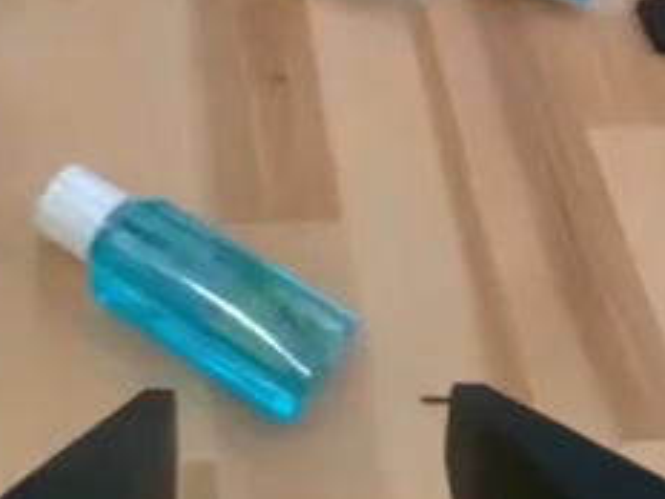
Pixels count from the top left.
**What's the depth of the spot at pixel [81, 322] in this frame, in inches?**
9.9

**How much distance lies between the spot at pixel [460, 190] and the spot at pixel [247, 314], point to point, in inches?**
3.6

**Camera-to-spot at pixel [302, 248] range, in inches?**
10.8

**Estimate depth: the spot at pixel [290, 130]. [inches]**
11.8

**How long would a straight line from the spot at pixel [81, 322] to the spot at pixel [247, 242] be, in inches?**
2.1

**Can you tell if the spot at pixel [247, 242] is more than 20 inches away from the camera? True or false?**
False.

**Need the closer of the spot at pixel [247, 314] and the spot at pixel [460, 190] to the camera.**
spot at pixel [247, 314]

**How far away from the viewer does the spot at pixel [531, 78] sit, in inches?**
13.0

